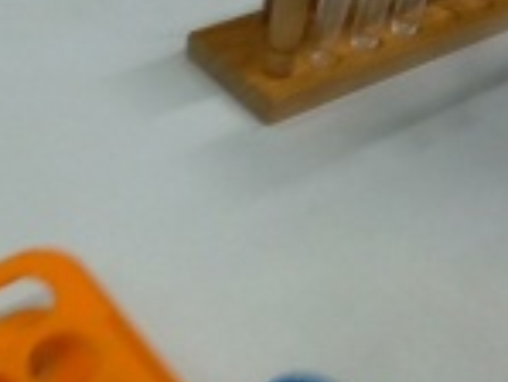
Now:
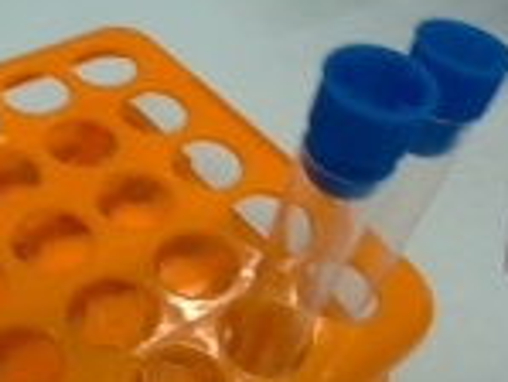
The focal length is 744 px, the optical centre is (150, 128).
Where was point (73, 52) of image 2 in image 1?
out of view
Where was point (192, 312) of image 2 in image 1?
out of view
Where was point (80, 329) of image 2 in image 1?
out of view
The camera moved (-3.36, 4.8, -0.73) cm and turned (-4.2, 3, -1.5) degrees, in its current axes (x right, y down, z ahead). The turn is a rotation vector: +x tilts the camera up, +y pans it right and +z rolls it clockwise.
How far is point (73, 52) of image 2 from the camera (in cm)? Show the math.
In image 1: out of view, so can't triangulate
Estimated depth ≈ 21.3 cm
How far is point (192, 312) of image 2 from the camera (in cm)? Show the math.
In image 1: out of view, so can't triangulate
Estimated depth ≈ 15.4 cm
